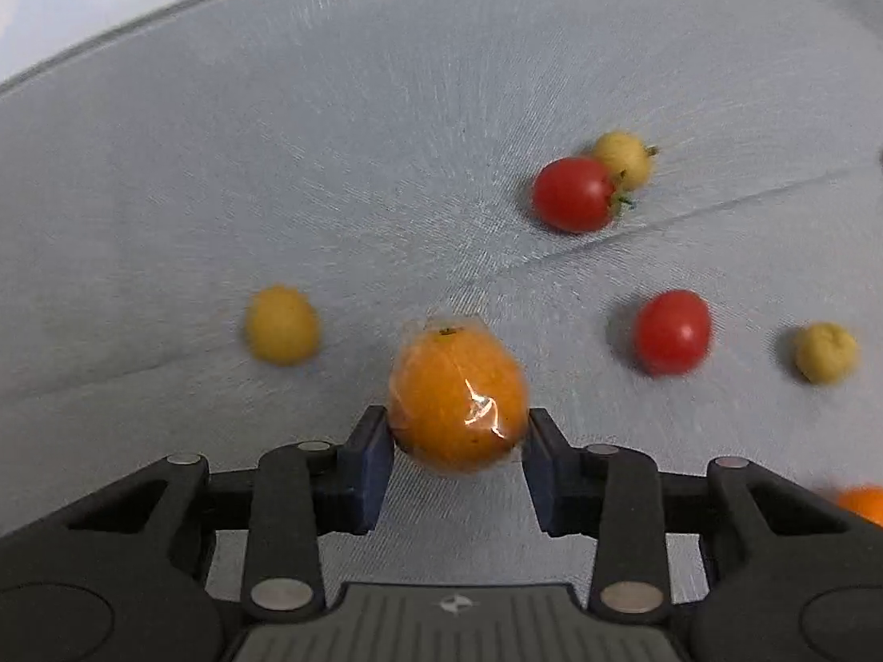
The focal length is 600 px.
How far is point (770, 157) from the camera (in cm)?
25.1
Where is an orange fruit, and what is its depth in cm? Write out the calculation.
Position in the image: (457, 391)
Edge pixels: (389, 395), (527, 395)
Apparent size = 527 - 389 = 138 px
Physical size: about 3.2 cm
Depth = focal length * physical size / apparent size = 600 * 3.2 / 138 = 13.9 cm
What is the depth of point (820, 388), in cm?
20.2
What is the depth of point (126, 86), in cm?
26.5
